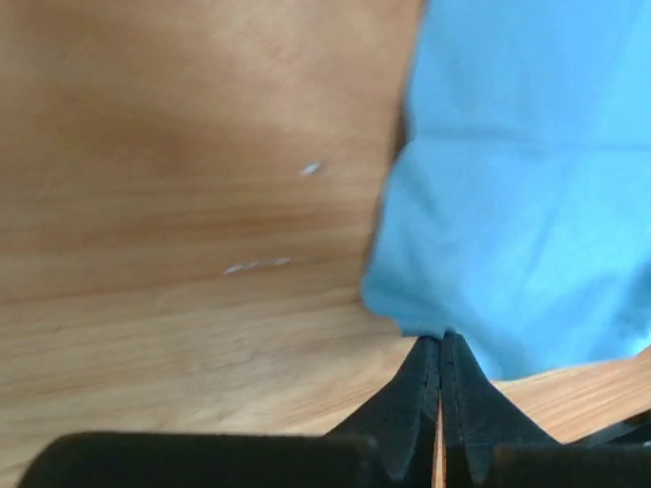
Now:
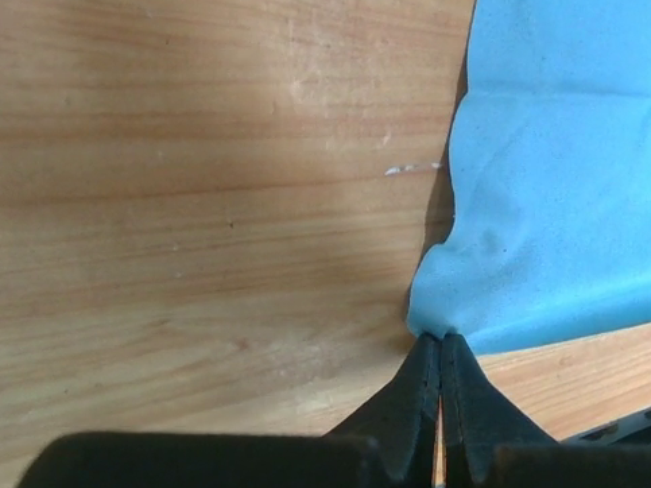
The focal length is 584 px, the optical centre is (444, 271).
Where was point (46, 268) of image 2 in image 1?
out of view
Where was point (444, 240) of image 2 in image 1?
moved
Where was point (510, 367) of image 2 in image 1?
hidden
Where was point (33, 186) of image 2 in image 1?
out of view
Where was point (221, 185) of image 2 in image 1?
[42, 294]
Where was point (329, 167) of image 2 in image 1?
[164, 270]
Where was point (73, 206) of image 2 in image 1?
out of view
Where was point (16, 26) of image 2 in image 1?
out of view
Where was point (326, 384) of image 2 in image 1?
hidden
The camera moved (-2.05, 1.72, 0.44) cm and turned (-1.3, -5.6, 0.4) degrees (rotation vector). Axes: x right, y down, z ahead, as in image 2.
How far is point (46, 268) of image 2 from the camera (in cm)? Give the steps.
Match in image 1: out of view, so can't triangulate
Estimated depth ≈ 9.7 cm
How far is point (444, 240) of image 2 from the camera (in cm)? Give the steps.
Match in image 1: it moved, so can't triangulate
Estimated depth ≈ 13.5 cm
